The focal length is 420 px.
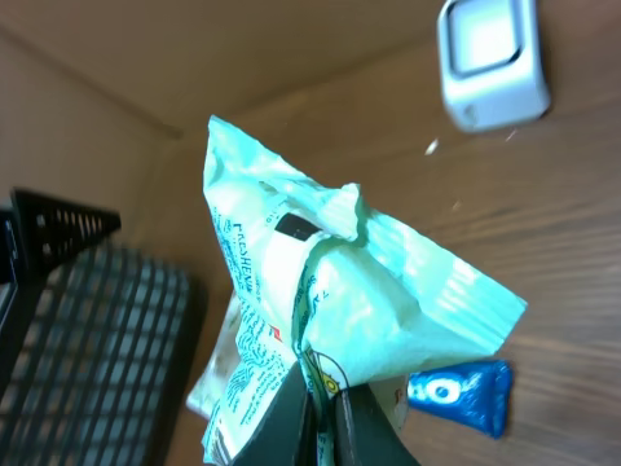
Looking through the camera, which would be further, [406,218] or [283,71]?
[283,71]

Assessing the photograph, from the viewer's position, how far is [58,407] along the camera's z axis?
0.514 metres

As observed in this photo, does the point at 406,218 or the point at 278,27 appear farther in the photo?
the point at 278,27

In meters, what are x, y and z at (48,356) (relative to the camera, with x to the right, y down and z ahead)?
(-0.309, 0.146, 0.504)

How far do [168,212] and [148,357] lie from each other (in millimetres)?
377

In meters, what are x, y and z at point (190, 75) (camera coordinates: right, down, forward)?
(-0.219, -0.289, 0.776)

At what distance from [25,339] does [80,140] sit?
573mm

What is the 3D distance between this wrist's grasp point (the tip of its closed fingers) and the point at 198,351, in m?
0.613

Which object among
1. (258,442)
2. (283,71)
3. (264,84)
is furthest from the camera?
(264,84)

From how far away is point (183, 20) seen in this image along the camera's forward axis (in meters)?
0.639

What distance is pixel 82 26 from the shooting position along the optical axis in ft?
2.347

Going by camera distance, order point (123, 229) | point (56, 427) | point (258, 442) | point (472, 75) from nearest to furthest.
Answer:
point (258, 442)
point (472, 75)
point (56, 427)
point (123, 229)

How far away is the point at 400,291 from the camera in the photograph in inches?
3.41

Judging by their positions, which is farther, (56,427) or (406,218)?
(56,427)

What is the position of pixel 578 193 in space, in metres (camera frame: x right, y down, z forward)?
(0.237, -0.035, 0.360)

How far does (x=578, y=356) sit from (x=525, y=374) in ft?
0.143

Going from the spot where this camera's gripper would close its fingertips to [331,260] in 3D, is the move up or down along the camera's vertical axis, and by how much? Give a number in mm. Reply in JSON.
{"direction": "up", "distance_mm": 29}

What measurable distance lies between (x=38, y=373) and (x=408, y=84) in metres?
0.573

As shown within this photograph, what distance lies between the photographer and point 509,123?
425 millimetres

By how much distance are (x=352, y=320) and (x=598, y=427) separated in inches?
12.74

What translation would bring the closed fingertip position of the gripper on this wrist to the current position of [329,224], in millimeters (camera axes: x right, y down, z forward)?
(1, -36, 3)

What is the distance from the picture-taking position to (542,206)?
378 mm

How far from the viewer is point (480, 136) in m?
0.447

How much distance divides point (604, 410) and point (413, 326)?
314 millimetres

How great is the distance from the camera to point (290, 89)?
73.6 centimetres

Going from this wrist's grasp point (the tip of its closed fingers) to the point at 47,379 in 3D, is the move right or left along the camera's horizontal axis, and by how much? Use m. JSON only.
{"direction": "left", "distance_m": 0.314}

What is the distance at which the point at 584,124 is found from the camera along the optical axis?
375mm
